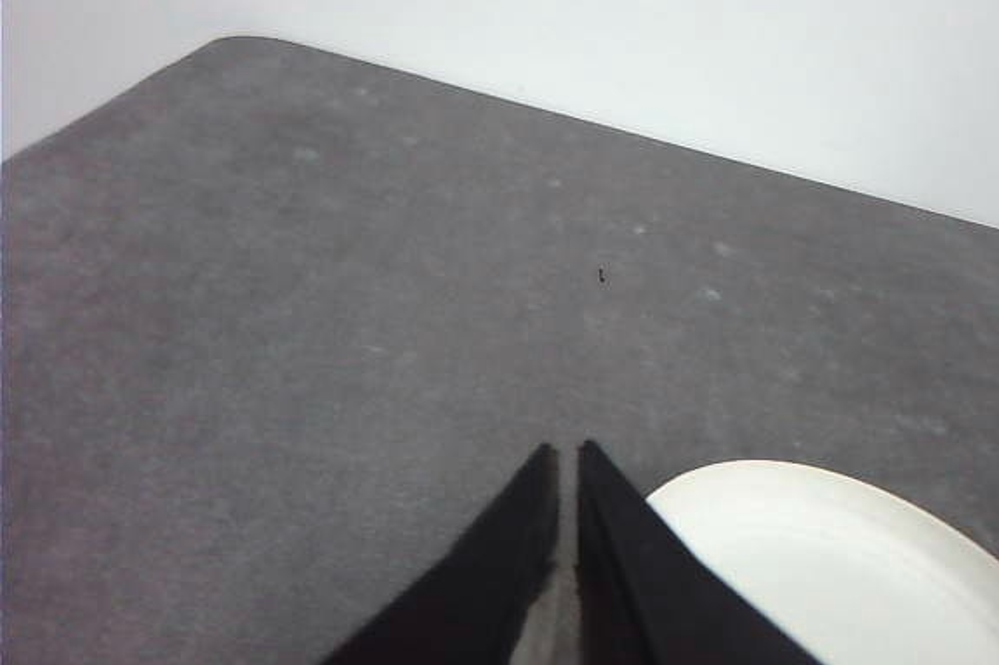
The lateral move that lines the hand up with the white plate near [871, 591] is 127 millimetres to the right.
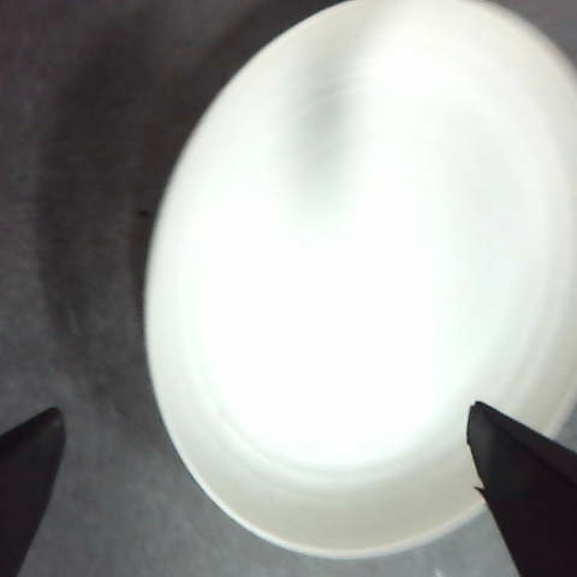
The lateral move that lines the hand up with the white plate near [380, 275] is 44 millimetres to the right.
